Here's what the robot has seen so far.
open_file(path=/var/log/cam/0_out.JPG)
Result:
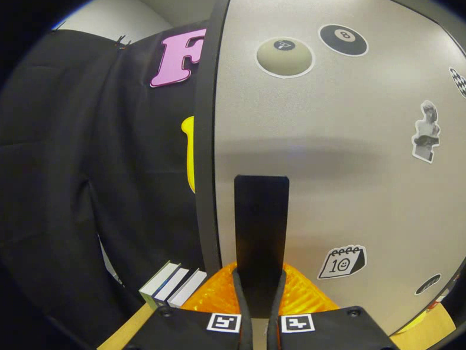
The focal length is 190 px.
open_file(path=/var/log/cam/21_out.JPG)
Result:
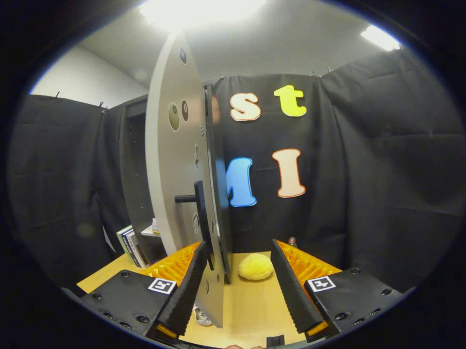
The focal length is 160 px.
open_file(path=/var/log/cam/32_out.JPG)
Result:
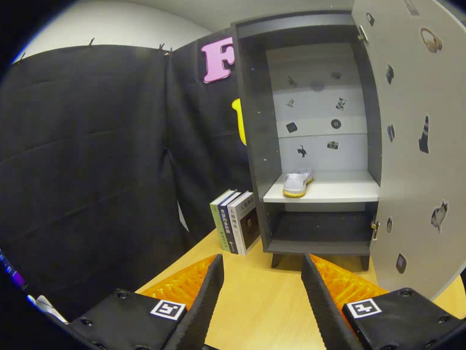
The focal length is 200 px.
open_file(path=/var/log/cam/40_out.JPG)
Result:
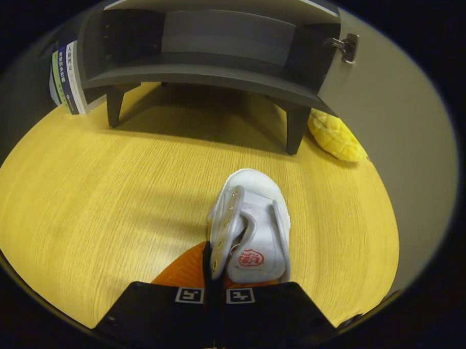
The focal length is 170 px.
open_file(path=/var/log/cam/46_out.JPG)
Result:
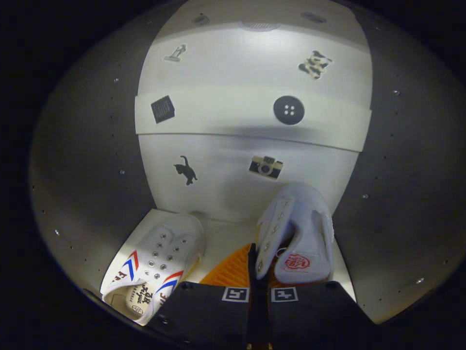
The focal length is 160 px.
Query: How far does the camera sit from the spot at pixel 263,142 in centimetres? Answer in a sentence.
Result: As far as I can tell, the spot at pixel 263,142 is 20.4 cm from the camera.
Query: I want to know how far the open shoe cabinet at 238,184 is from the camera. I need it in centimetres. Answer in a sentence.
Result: As far as I can tell, the open shoe cabinet at 238,184 is 24.4 cm from the camera.
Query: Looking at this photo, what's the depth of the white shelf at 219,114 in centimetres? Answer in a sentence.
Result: The camera is separated from the white shelf at 219,114 by 19.5 cm.
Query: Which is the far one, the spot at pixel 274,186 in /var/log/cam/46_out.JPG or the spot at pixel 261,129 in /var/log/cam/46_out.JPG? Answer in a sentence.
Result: Out of the spot at pixel 274,186 in /var/log/cam/46_out.JPG and the spot at pixel 261,129 in /var/log/cam/46_out.JPG, the one further from the camera is the spot at pixel 274,186 in /var/log/cam/46_out.JPG.
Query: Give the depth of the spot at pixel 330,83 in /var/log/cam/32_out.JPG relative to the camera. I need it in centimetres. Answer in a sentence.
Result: The camera depth at the spot at pixel 330,83 in /var/log/cam/32_out.JPG is 59.3 cm.
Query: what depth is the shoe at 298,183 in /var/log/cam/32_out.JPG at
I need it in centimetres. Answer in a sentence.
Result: As far as I can tell, the shoe at 298,183 in /var/log/cam/32_out.JPG is 51.0 cm from the camera.
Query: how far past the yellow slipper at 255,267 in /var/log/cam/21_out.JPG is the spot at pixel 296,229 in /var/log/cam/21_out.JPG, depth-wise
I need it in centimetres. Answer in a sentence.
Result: The camera's distance to the spot at pixel 296,229 in /var/log/cam/21_out.JPG is greater than its distance to the yellow slipper at 255,267 in /var/log/cam/21_out.JPG by 24.9 cm.
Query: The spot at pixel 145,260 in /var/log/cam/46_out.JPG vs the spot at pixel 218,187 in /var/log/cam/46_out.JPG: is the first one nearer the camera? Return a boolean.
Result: true
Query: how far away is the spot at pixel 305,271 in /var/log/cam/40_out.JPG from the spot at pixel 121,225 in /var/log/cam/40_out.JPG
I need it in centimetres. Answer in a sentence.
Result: The actual distance between the spot at pixel 121,225 in /var/log/cam/40_out.JPG and the spot at pixel 305,271 in /var/log/cam/40_out.JPG is close to 23.4 cm.
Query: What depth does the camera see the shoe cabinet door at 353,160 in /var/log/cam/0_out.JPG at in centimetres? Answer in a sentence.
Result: The distance between the camera and the shoe cabinet door at 353,160 in /var/log/cam/0_out.JPG comes out to 12.1 cm.
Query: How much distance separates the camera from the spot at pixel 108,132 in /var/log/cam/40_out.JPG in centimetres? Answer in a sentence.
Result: The spot at pixel 108,132 in /var/log/cam/40_out.JPG sits 24.0 cm from the camera.
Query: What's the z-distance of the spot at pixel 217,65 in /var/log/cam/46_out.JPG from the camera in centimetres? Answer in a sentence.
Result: The depth of the spot at pixel 217,65 in /var/log/cam/46_out.JPG is 16.1 cm.
